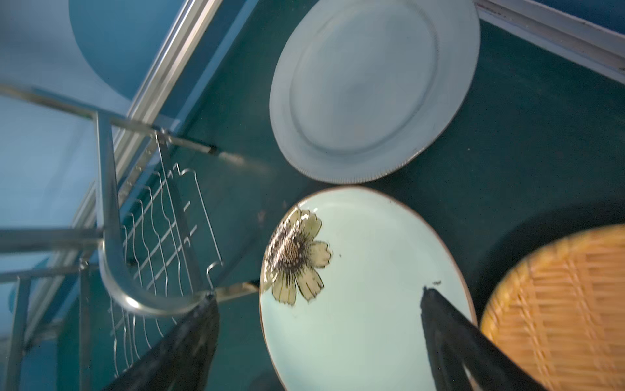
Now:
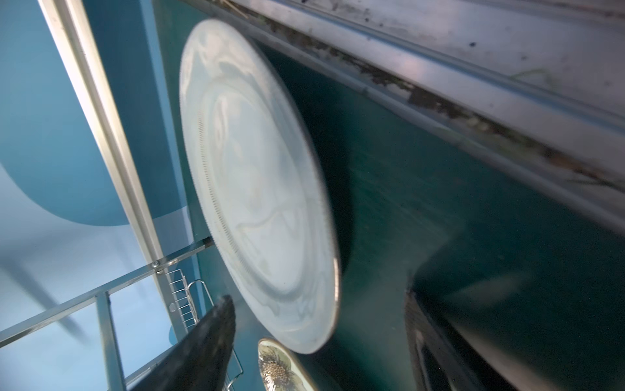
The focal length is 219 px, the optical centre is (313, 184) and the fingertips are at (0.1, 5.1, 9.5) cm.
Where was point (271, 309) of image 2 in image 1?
[324, 159]
